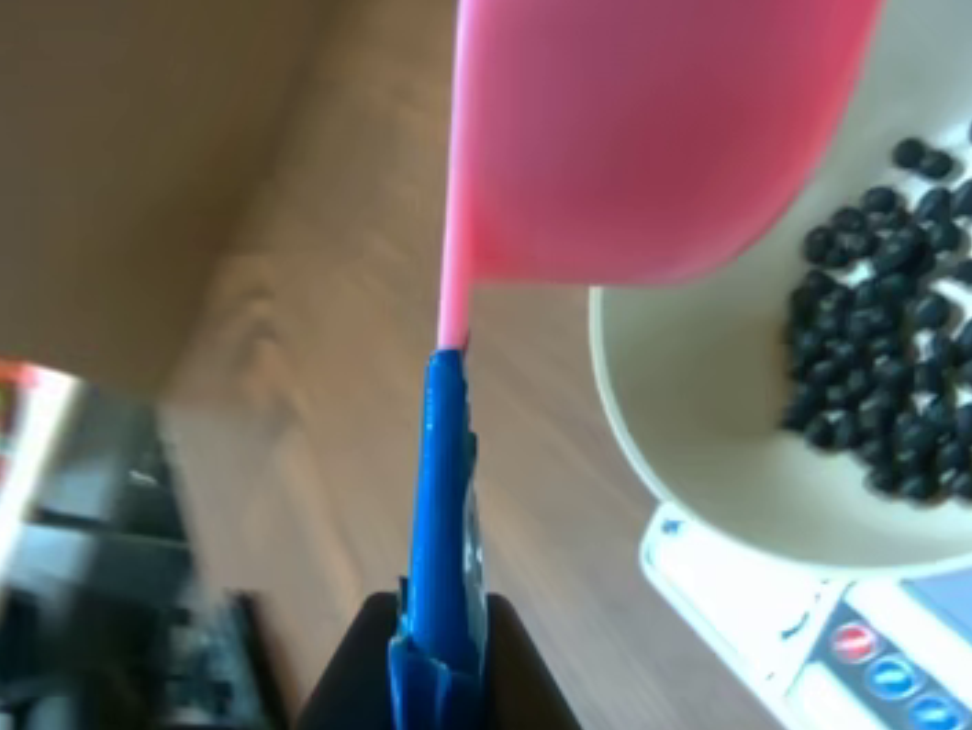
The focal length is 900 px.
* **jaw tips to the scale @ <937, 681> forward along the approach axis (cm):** 10
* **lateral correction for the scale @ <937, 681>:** right
